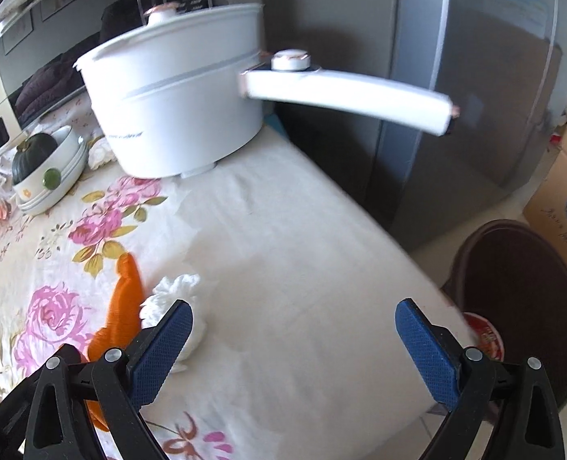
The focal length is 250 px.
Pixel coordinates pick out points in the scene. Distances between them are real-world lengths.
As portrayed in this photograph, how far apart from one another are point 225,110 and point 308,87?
0.091 meters

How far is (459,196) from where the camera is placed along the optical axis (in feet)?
1.362

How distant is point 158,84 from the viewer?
180 millimetres

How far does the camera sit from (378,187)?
0.379m

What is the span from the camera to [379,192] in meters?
0.384

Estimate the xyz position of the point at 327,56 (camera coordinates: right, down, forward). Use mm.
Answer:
(74, -307, 359)

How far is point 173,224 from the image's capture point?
0.234 metres

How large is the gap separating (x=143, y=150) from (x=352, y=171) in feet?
1.151

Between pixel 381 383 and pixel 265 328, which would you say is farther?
pixel 265 328

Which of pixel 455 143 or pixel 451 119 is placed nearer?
pixel 451 119

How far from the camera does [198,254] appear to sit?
0.209m

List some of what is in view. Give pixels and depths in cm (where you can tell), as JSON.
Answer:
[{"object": "bin", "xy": [531, 305]}, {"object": "bench", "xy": [295, 293], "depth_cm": 18.1}]

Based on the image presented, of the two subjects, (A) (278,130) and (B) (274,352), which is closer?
(B) (274,352)

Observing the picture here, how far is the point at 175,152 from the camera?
244mm

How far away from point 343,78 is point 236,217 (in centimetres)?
16.6

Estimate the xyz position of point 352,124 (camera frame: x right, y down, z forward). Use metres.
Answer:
(0.113, -0.176, 0.381)

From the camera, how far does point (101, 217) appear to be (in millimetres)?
251

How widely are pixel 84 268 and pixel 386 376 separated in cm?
29.8
